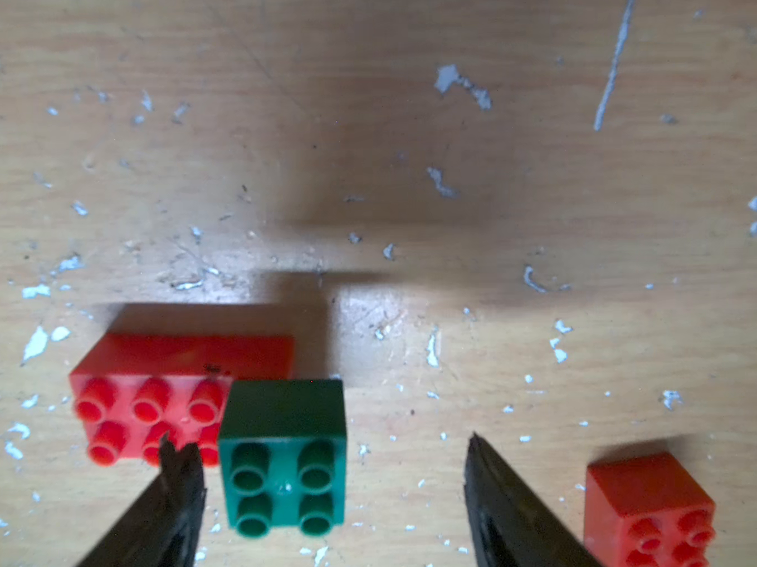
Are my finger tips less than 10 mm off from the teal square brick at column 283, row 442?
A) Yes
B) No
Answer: B
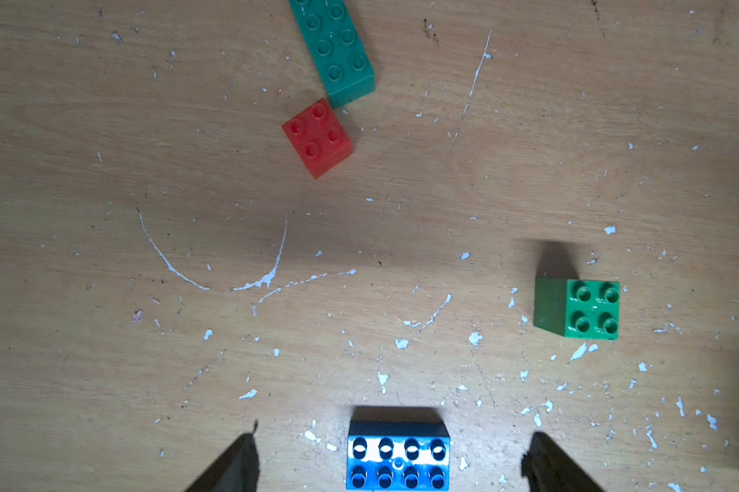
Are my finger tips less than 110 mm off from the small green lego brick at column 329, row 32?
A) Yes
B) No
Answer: B
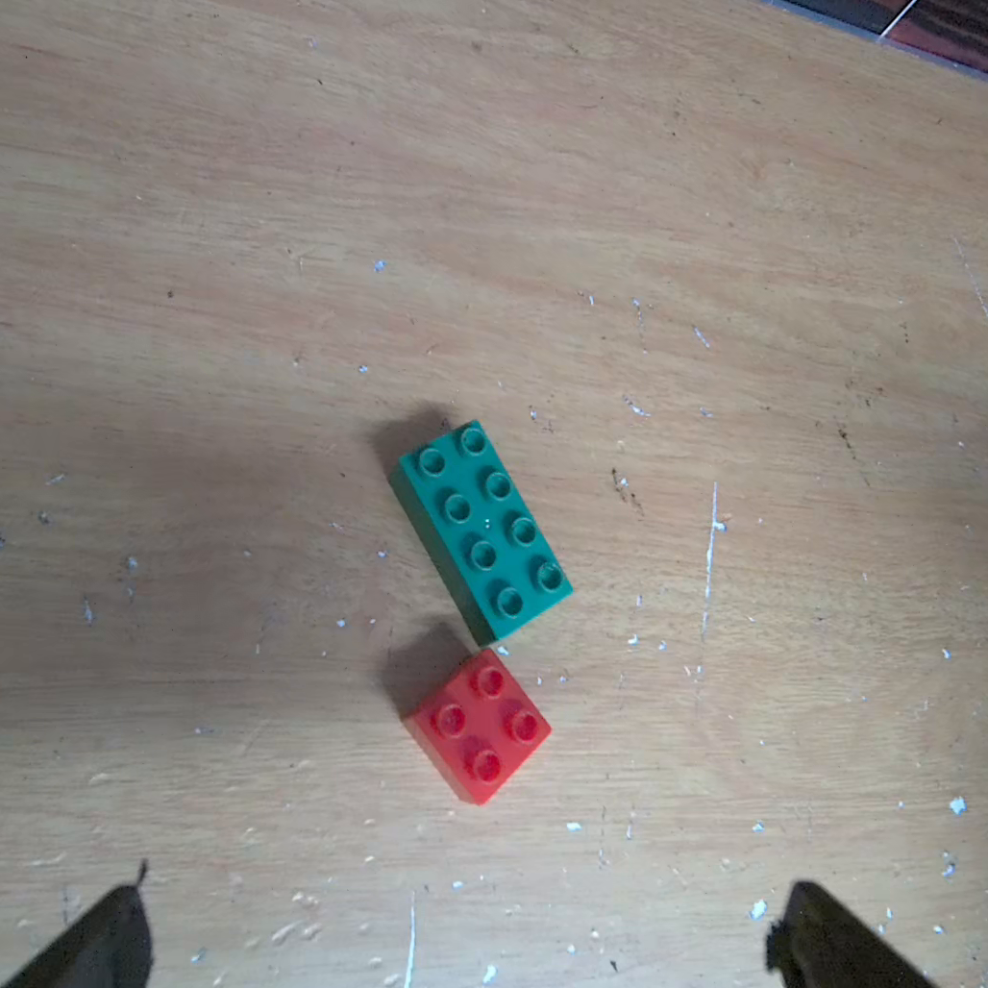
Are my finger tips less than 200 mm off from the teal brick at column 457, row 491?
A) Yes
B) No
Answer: A
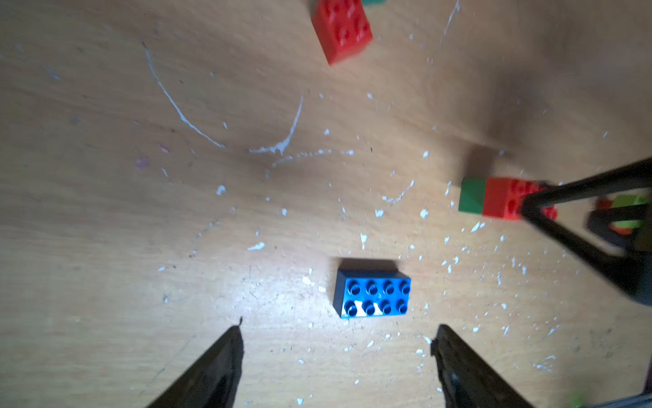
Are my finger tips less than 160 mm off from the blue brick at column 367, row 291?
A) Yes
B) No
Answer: A
